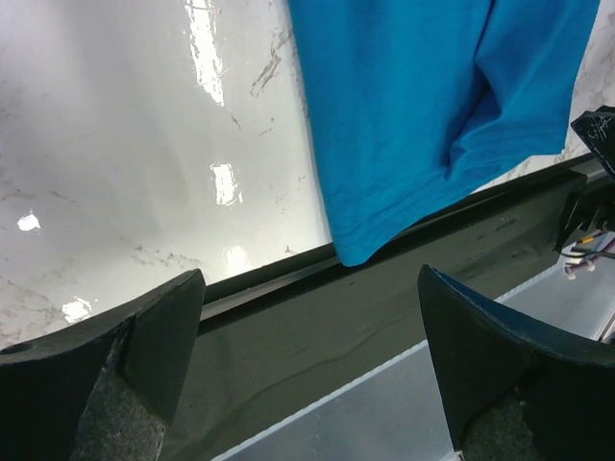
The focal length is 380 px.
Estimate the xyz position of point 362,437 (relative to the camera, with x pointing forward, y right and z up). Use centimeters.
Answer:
(38.5, 5.1, -21.1)

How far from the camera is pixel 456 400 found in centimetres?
11.1

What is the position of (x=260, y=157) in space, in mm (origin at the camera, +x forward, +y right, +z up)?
(171, -23, 34)

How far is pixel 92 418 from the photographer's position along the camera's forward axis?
0.076 m

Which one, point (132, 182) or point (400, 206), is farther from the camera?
point (400, 206)

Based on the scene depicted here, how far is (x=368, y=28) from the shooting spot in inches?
6.38

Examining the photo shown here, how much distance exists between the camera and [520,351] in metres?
0.077

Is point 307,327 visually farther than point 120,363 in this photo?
Yes

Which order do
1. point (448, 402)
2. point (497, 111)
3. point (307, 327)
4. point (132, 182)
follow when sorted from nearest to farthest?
point (448, 402), point (132, 182), point (497, 111), point (307, 327)

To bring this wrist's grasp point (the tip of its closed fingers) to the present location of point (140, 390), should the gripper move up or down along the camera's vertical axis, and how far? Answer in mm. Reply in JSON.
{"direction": "down", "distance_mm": 22}

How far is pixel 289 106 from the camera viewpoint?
166 mm

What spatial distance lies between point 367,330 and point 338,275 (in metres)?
0.070

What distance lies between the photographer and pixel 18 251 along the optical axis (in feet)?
0.447

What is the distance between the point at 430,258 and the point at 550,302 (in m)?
0.319

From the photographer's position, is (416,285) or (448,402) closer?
(448,402)

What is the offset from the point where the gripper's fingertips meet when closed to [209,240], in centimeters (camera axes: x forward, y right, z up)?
(2.8, -4.7, 1.5)

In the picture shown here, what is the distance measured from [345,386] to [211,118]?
24.4 centimetres

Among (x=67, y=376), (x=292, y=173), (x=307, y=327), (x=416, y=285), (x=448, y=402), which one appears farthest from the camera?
(x=416, y=285)

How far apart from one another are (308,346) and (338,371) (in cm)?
5.2

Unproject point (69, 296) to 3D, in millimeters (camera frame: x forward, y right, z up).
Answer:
(154, -101, -27)

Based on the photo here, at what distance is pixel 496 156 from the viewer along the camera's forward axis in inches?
9.61

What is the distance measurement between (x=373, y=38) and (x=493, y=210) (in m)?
0.197

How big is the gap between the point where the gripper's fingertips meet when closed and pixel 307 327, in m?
0.105

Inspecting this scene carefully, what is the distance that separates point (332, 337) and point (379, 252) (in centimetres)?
6.9

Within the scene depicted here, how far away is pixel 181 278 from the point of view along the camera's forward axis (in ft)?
0.442

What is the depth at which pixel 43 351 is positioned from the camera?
2.86 inches

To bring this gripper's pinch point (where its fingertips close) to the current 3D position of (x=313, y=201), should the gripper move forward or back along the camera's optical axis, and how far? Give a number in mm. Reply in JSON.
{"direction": "forward", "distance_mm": 50}
